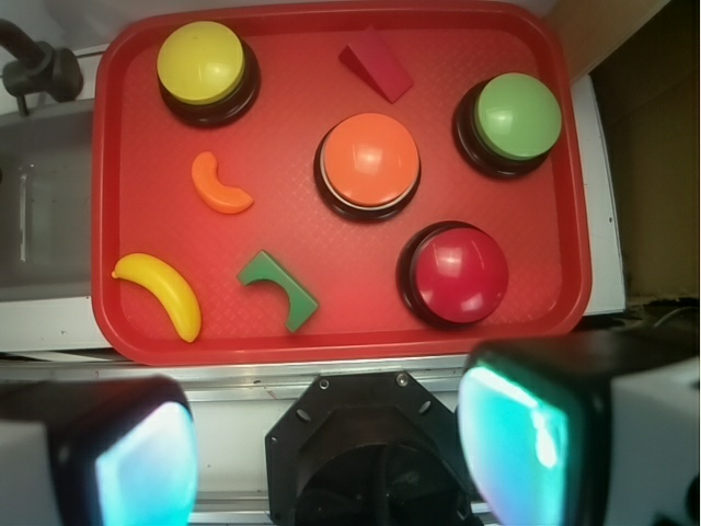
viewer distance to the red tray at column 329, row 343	29 cm
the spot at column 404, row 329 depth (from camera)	30 cm
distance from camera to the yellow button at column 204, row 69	28 cm
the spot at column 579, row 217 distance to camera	29 cm
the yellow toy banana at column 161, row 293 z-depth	27 cm
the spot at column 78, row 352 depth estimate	30 cm
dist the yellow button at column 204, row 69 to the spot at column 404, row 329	26 cm
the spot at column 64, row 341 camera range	30 cm
